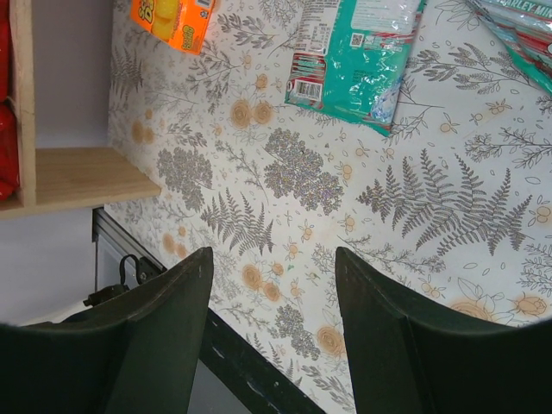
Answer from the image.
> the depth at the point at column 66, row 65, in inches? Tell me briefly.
Its depth is about 24.9 inches.
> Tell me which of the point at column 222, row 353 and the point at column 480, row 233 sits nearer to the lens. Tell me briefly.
Going with the point at column 480, row 233.
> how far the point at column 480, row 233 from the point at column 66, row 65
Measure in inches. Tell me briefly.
It comes to 28.7 inches.
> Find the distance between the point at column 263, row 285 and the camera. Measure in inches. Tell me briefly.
Roughly 19.7 inches from the viewpoint.
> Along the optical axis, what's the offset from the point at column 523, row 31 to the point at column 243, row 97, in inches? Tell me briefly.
by 8.5 inches
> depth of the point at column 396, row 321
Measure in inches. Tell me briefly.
The point at column 396, row 321 sits about 2.8 inches away.
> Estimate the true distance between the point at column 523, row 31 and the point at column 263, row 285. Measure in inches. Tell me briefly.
Approximately 15.9 inches.
